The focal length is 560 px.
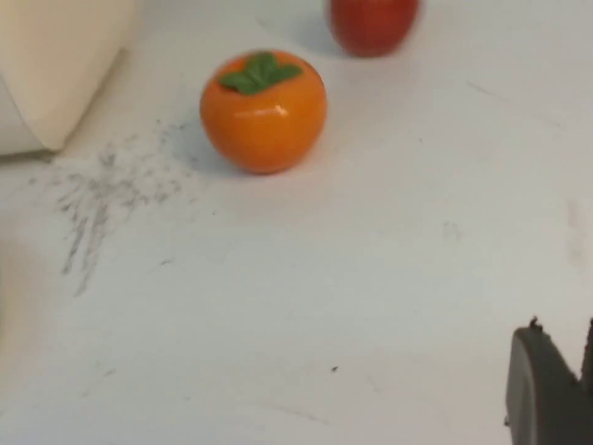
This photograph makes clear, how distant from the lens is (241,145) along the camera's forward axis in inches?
14.21

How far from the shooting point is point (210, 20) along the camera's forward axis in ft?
1.97

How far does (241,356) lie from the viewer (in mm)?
299

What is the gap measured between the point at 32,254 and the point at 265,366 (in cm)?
18.5

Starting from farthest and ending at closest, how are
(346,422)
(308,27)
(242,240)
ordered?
(308,27) > (242,240) > (346,422)

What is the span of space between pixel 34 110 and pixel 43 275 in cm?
11.6

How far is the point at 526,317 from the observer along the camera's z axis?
0.28 metres

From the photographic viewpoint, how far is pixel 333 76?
487mm

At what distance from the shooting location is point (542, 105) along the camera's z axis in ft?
1.37

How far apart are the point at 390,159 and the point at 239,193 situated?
108mm

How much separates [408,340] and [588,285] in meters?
0.10

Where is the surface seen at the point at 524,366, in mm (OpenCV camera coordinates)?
(44, 28, 105)

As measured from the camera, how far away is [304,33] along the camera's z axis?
56.0cm

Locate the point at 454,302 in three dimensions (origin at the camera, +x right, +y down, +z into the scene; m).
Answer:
(0.086, 0.044, 0.301)

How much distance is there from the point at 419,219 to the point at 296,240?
79mm

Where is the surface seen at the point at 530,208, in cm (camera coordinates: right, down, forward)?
(14.5, -0.9, 33.8)

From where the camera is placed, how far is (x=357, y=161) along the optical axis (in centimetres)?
39.7

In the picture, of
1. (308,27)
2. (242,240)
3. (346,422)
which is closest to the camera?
(346,422)

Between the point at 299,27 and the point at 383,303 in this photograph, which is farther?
the point at 299,27

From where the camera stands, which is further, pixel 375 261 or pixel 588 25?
pixel 588 25

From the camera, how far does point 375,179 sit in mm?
381

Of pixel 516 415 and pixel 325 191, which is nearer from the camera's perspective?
pixel 516 415

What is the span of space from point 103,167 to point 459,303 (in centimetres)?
28.4
